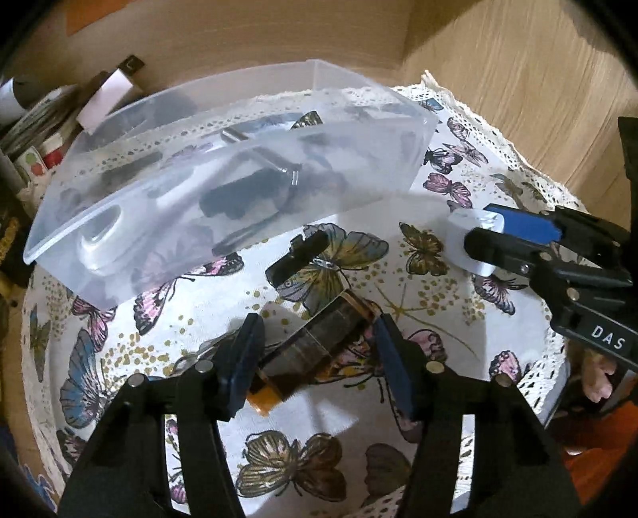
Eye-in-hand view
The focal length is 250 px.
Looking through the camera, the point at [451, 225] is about 133 mm away.
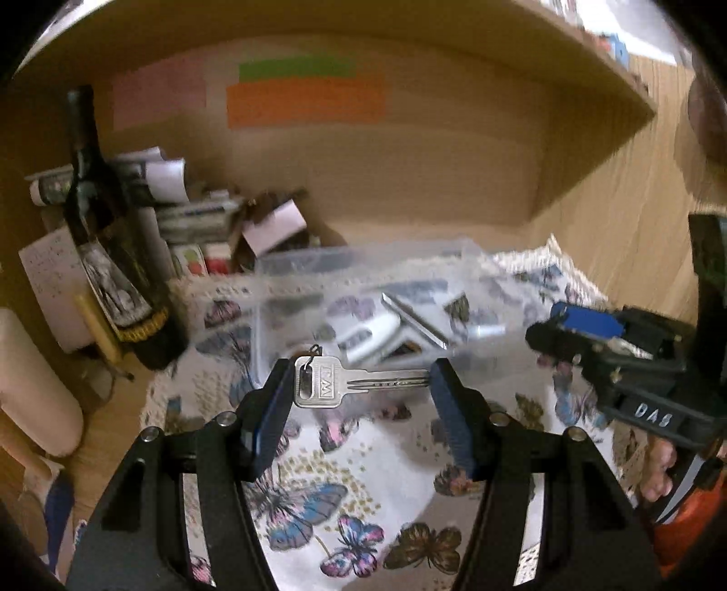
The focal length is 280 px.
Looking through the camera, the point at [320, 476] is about 175 mm away.
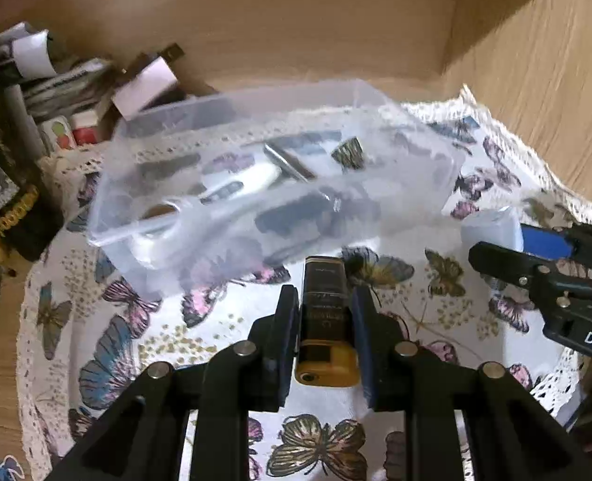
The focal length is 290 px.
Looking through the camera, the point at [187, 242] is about 154 mm away.
